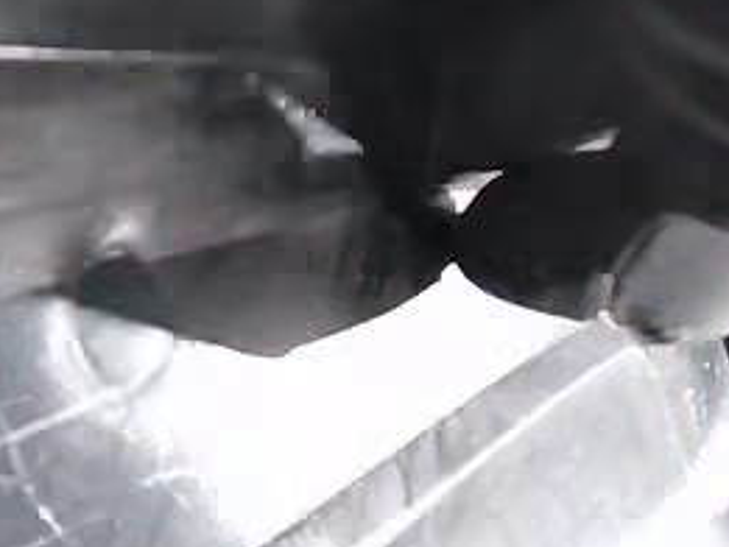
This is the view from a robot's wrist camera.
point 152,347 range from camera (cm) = 9.9
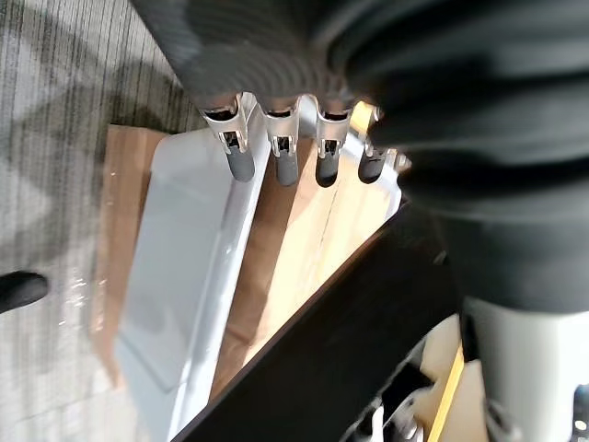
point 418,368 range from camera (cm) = 13.0
